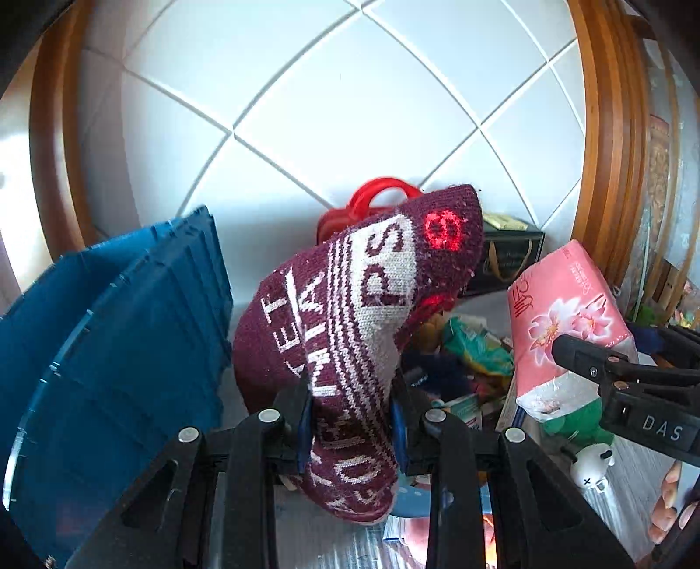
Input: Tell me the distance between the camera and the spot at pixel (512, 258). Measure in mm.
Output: roughly 599 mm
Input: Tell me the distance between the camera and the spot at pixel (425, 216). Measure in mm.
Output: roughly 85 mm
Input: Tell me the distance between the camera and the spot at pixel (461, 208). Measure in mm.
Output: roughly 84 mm
